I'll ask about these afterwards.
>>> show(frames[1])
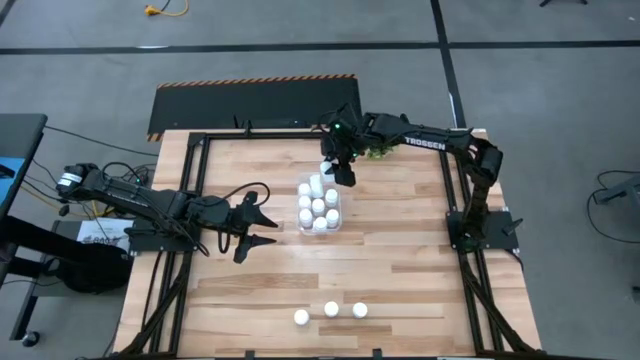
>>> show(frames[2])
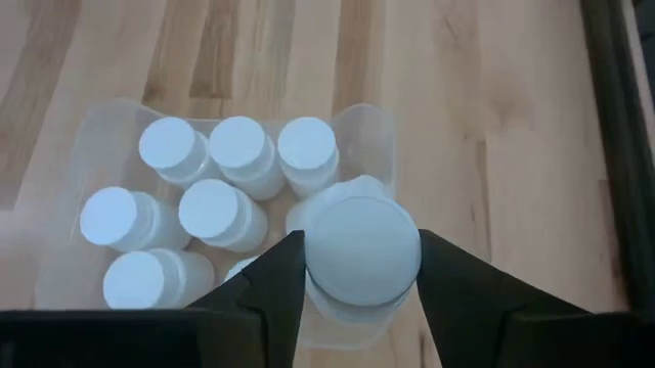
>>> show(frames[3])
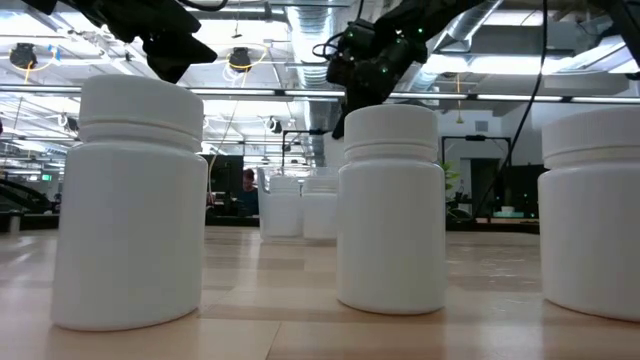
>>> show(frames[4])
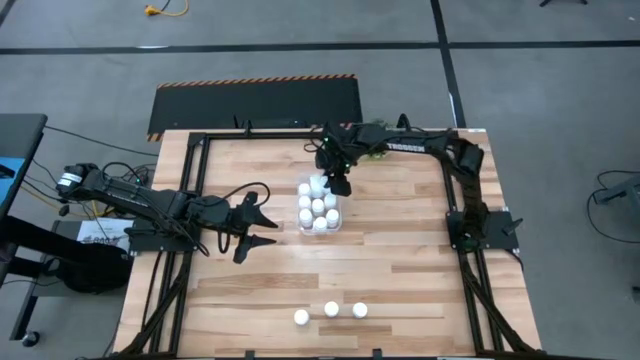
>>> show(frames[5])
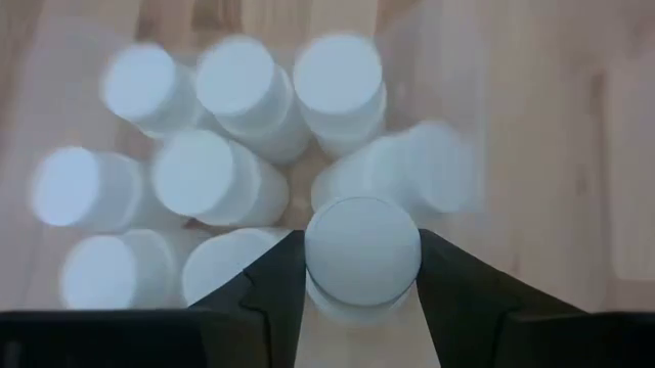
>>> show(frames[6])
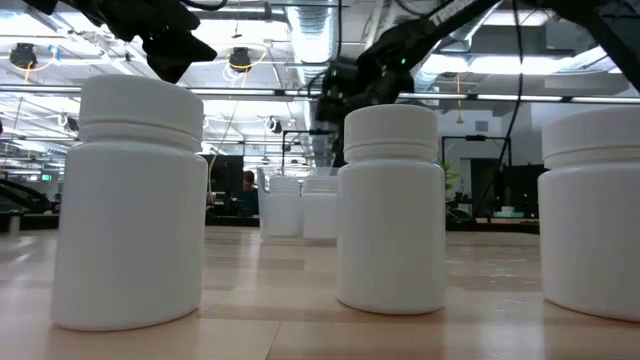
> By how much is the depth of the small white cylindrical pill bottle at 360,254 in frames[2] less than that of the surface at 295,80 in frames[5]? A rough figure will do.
4cm.
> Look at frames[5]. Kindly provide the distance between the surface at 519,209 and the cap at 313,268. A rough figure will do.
14cm.
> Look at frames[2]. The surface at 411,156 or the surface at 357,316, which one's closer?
The surface at 357,316.
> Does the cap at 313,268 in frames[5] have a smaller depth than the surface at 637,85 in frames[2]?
Yes.
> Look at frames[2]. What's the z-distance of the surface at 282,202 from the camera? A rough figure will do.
27cm.
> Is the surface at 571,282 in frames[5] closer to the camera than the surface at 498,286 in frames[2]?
No.
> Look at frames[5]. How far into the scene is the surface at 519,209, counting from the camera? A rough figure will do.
18cm.
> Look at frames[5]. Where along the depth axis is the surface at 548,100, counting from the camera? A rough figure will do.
19cm.
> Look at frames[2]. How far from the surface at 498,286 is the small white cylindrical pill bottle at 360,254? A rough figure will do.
4cm.
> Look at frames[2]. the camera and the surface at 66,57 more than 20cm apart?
Yes.
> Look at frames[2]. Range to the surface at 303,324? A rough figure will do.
25cm.
